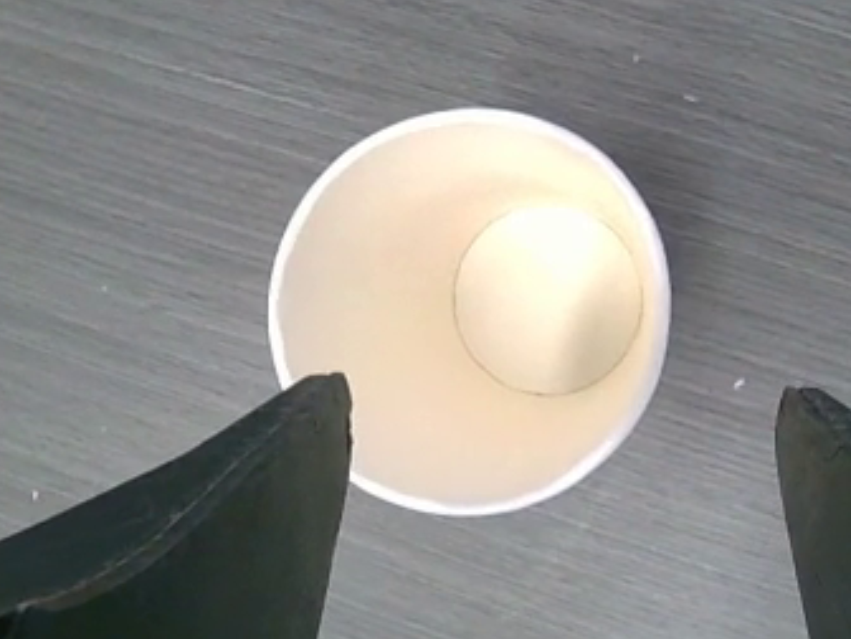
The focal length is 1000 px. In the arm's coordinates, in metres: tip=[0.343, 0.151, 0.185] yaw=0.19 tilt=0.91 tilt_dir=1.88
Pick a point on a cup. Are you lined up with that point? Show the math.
Cup: at (474, 264)
Where the gripper would land if lowered straight down: (615, 378)
Gap right in the picture ≈ -0.055 m
Gap up in the picture ≈ 0.030 m
Picture right, in the arm's axes = (cos(yaw), sin(yaw)) = (cos(0.19), sin(0.19)) = (0.982, 0.189)
Picture up, in the arm's axes = (-sin(yaw), cos(yaw)) = (-0.189, 0.982)
Move = gap right × picture right + gap up × picture up = -0.055 × (0.982, 0.189) + 0.030 × (-0.189, 0.982) = (-0.060, 0.019) m
Goal = tip + move = (0.343, 0.151) + (-0.060, 0.019) = (0.283, 0.170) m
Length of the move = √((-0.060)² + 0.019²) = 0.063 m
Lined up (within 0.02 m)? 0.063 ≥ 0.02, so no
